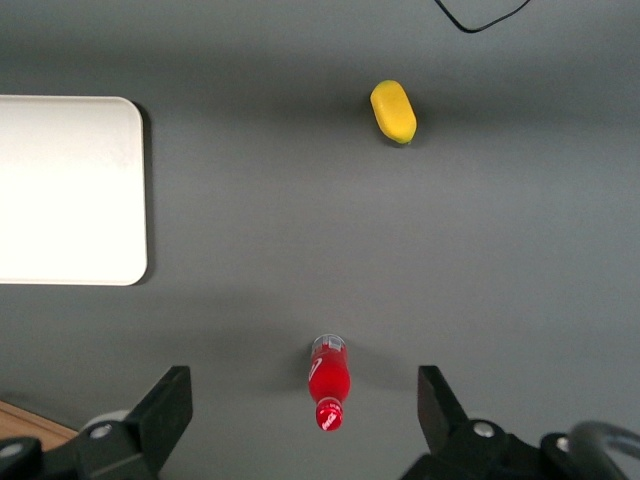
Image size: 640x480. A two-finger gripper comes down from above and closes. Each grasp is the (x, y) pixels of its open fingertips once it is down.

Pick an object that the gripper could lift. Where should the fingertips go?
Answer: [[306, 398], [351, 396]]

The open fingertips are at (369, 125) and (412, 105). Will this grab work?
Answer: Yes

